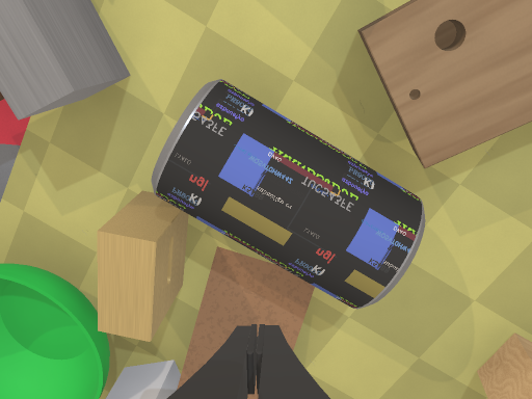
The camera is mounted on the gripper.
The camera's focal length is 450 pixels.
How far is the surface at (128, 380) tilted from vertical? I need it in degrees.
0 degrees
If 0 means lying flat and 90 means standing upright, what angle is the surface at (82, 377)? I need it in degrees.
49 degrees
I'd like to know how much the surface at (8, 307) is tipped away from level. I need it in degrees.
0 degrees
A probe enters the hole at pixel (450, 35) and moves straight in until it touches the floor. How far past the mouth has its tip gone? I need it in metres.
0.016m
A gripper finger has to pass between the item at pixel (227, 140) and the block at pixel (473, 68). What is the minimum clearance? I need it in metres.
0.014m
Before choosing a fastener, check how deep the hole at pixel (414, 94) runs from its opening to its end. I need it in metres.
0.004m
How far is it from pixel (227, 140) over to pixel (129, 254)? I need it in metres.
0.080m
